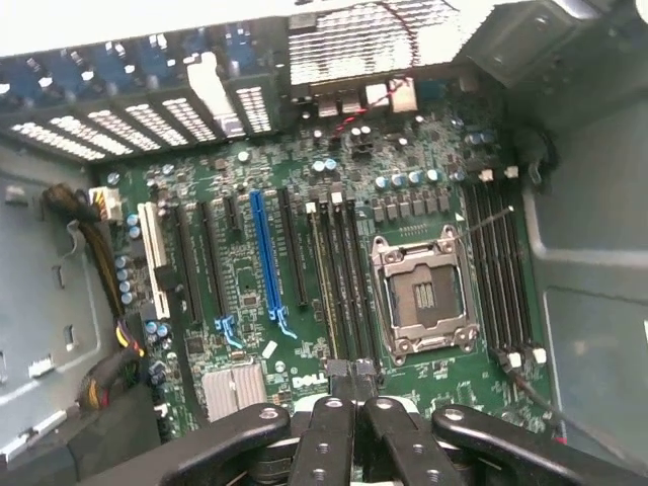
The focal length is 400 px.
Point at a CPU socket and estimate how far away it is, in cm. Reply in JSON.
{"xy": [423, 289], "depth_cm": 31.8}
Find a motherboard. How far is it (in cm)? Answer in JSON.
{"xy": [320, 243], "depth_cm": 31.3}
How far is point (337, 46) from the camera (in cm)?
23.0
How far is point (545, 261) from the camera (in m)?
0.310
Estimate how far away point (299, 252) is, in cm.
31.1
